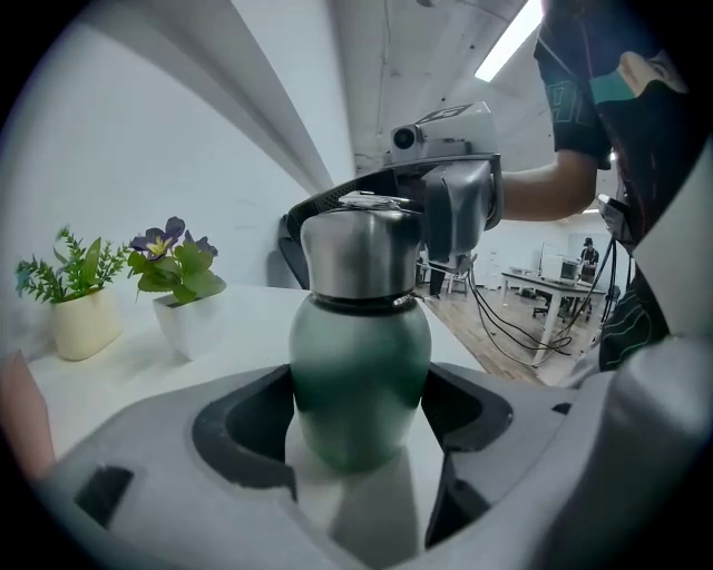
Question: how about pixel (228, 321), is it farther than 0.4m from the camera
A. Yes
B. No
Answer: B

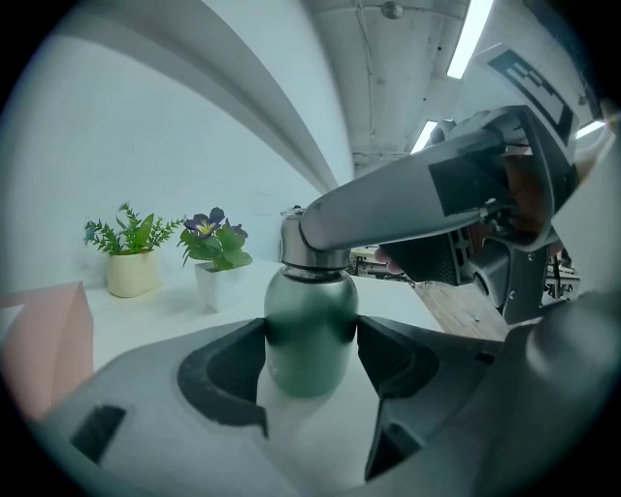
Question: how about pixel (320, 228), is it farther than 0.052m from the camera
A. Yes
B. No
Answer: A

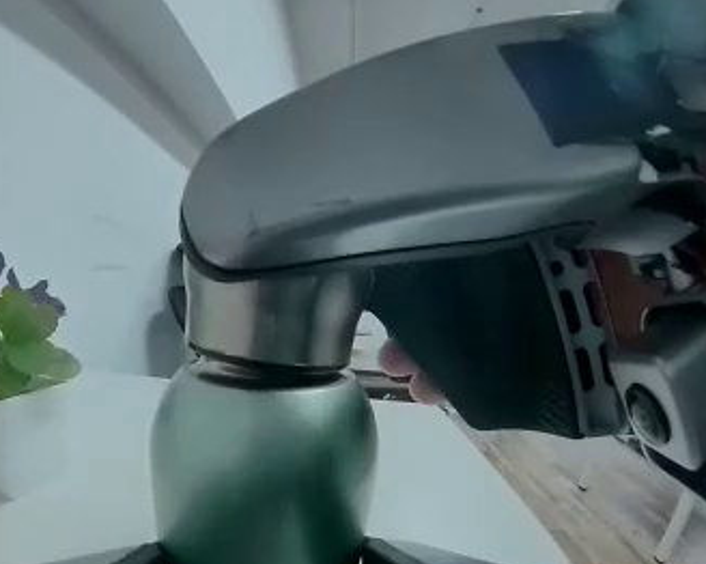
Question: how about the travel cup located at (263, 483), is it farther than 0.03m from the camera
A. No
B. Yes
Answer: B

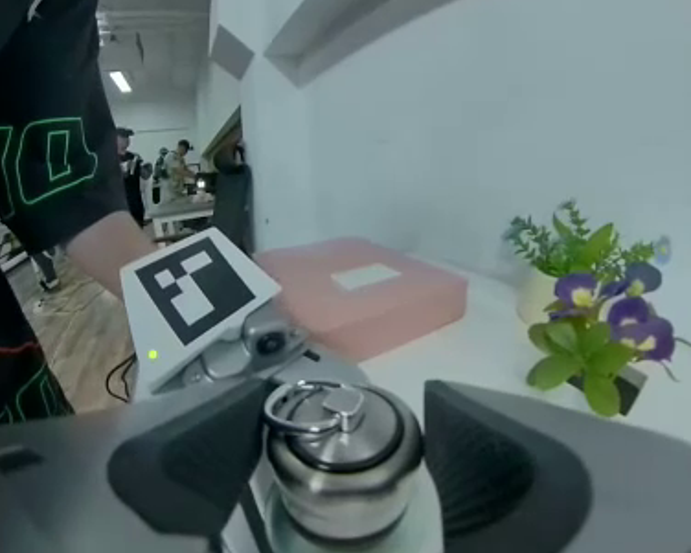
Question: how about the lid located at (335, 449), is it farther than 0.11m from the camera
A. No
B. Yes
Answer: A

